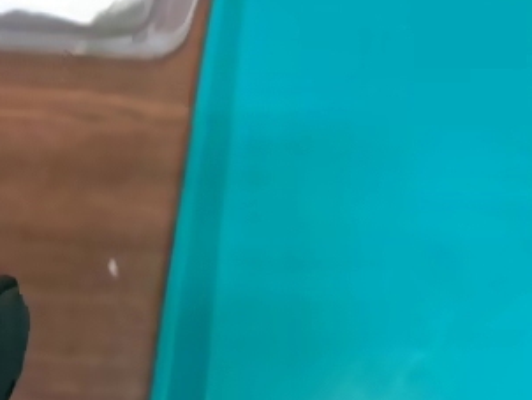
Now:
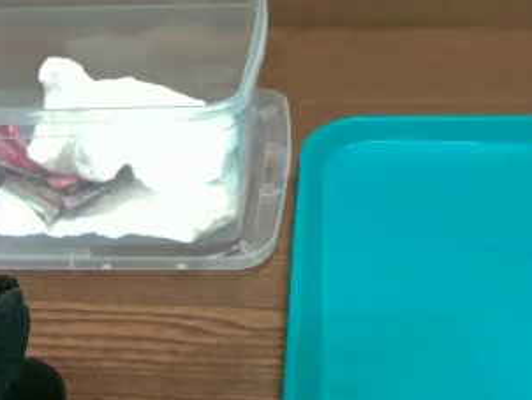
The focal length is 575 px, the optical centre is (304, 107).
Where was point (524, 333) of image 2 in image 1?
[442, 139]
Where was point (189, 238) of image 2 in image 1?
[88, 20]
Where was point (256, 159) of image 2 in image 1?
out of view
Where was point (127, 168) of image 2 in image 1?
out of view
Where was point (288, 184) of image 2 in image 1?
out of view
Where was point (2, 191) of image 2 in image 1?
out of view
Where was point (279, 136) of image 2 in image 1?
out of view
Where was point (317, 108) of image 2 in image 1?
out of view
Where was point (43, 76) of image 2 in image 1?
out of view
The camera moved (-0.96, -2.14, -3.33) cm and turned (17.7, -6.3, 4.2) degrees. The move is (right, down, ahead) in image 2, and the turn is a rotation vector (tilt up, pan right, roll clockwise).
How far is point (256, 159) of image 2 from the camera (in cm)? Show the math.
Match in image 1: out of view, so can't triangulate
Depth ≈ 39.7 cm
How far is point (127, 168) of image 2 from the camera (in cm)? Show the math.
Match in image 1: out of view, so can't triangulate
Depth ≈ 31.9 cm
